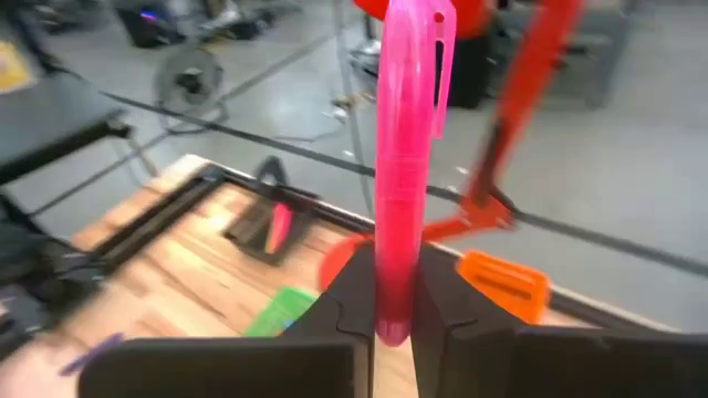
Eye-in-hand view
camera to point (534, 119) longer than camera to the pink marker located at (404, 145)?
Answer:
yes
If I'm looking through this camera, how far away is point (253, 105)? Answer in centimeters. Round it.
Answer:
306 cm
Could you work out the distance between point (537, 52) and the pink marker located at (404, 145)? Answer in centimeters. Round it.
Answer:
22 cm
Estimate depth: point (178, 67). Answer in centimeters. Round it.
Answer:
268 cm
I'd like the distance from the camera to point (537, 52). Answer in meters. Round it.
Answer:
0.24 m
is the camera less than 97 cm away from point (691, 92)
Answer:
no
